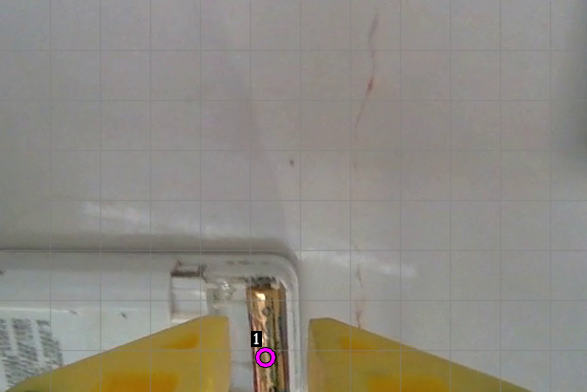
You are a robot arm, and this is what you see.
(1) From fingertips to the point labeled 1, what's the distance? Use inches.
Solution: around 2.5 inches
